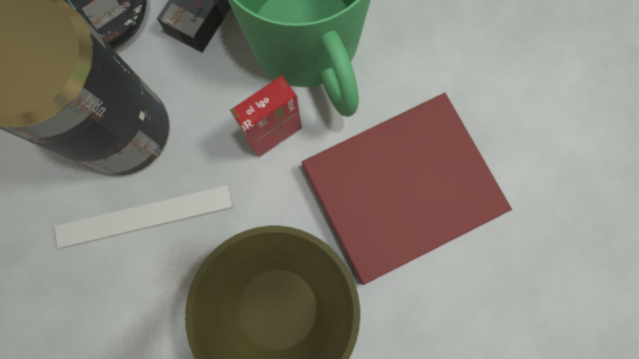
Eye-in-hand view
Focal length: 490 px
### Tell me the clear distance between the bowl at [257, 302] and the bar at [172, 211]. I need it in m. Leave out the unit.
0.03

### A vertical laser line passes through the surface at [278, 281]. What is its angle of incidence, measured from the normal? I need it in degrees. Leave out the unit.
0

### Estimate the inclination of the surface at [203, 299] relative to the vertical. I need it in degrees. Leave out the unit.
32

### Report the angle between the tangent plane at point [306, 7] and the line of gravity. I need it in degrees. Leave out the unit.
90

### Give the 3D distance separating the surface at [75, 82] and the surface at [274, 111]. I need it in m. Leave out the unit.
0.10

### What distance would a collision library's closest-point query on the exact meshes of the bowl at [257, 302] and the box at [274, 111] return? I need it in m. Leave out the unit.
0.05

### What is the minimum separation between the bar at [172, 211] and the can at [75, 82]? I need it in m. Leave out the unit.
0.02

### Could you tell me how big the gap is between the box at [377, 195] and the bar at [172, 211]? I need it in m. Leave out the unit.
0.05

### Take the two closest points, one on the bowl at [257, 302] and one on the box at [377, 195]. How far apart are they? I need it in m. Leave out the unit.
0.01

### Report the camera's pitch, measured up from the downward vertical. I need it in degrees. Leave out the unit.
11

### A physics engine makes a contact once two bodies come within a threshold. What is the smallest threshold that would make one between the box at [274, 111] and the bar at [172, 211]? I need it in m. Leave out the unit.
0.03

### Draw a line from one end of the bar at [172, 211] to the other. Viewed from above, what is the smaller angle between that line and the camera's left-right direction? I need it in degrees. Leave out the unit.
13

